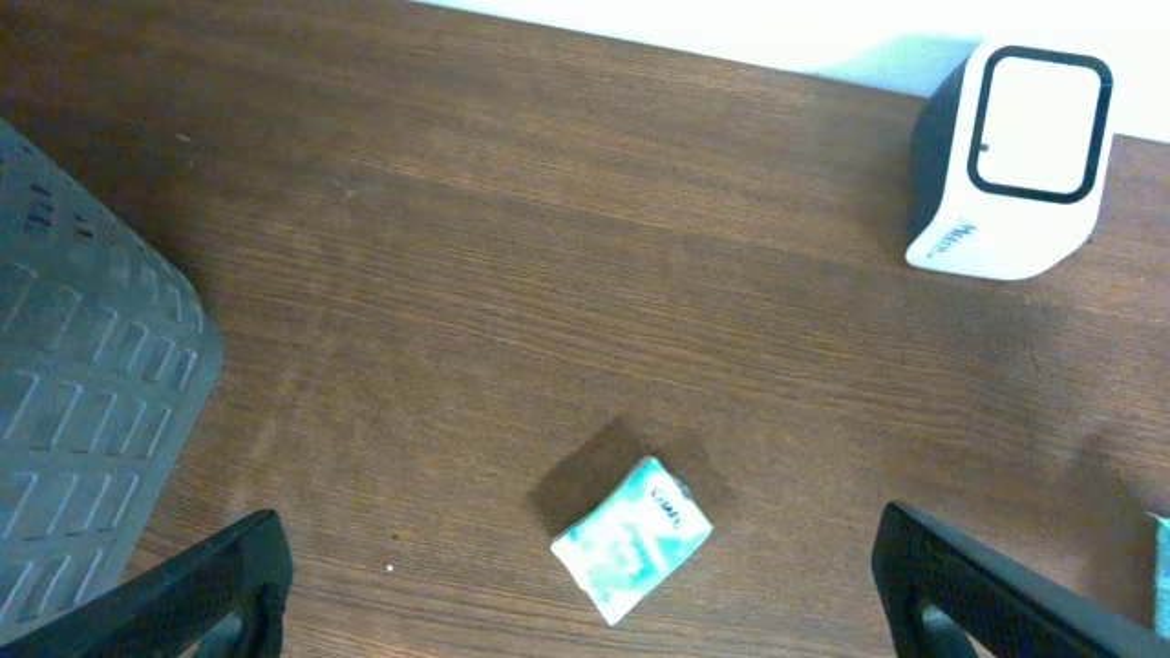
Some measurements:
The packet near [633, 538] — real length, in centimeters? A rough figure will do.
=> Around 8 centimeters long.
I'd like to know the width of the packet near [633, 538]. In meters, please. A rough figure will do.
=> It measures about 0.05 meters.
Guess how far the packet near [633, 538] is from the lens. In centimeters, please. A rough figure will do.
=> About 32 centimeters.
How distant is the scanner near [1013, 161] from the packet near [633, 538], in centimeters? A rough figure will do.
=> Around 31 centimeters.
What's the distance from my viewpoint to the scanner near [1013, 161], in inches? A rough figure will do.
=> Estimated at 14 inches.
